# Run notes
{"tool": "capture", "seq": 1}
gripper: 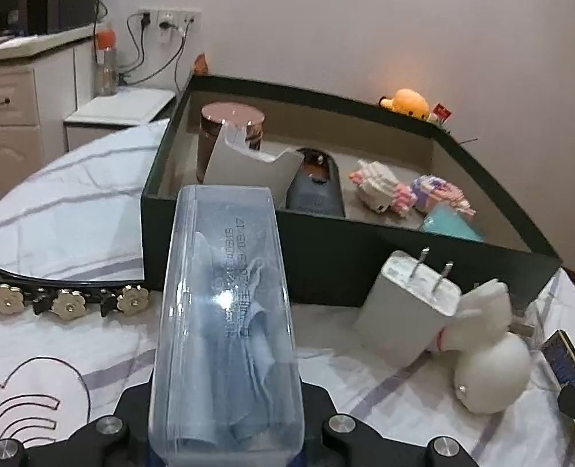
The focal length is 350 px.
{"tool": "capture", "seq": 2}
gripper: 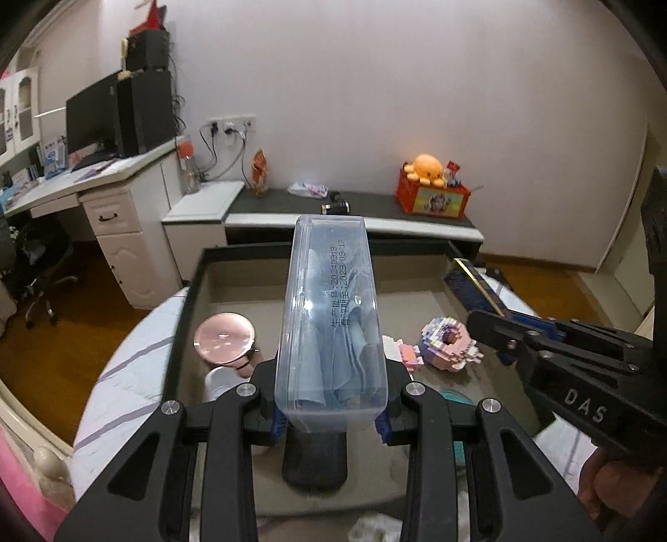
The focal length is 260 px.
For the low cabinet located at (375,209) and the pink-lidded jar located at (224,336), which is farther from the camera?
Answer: the low cabinet
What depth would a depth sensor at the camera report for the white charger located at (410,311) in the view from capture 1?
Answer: 15.2 cm
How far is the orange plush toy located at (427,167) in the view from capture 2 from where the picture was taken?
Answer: 102.0 cm
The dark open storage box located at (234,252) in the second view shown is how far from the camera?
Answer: 25.1 cm
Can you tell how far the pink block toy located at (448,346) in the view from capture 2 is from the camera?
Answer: 20.3 cm
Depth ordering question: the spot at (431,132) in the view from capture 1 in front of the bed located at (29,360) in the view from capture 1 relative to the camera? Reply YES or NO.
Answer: NO
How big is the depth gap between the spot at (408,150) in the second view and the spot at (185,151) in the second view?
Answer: 17.6 cm
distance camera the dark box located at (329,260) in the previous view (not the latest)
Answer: 16.8 cm
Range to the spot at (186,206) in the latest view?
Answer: 101.9 cm
